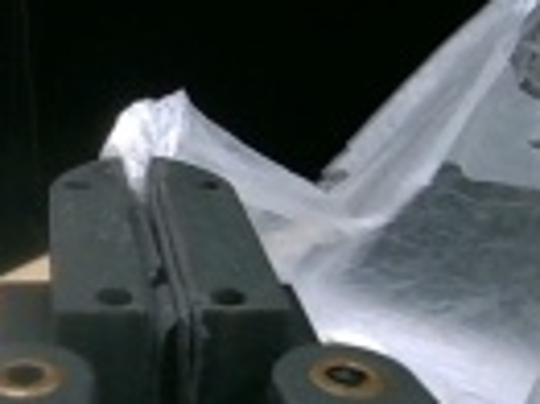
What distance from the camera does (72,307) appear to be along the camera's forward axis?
0.08 metres

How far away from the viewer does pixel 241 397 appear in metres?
0.08

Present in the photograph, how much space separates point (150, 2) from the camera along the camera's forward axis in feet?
5.19

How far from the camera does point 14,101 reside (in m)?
1.64

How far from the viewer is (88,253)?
9.0cm

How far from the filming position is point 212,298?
8.3 cm

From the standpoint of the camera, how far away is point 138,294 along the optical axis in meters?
0.08

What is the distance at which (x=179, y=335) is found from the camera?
0.08m

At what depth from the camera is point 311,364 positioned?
0.250 feet

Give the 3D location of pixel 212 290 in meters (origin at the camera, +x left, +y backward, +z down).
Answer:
(0.006, -0.084, 0.008)
